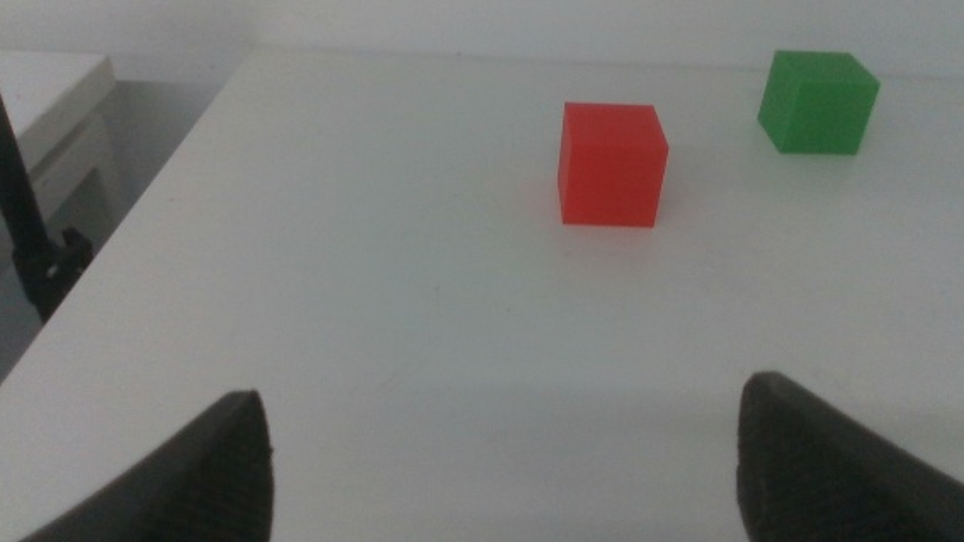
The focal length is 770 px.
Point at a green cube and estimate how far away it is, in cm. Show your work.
Location: (816, 102)
Edge pixels: (762, 101), (873, 105)
Span in the image = sqrt((873 - 762)^2 + (105 - 101)^2) = 111 px
Real span: about 7.1 cm
Distance from the camera = focal length * real span / span in the image = 770 * 7.1 / 111 = 49.3 cm
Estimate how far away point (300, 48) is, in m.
0.640
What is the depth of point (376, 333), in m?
0.349
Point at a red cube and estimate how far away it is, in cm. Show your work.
Location: (612, 165)
Edge pixels: (611, 227), (615, 104)
Span in the image = sqrt((615 - 611)^2 + (227 - 104)^2) = 123 px
Real span: about 6.9 cm
Distance from the camera = focal length * real span / span in the image = 770 * 6.9 / 123 = 43.2 cm
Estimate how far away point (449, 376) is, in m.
0.328
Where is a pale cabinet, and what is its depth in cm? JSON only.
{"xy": [34, 107], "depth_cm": 54.0}
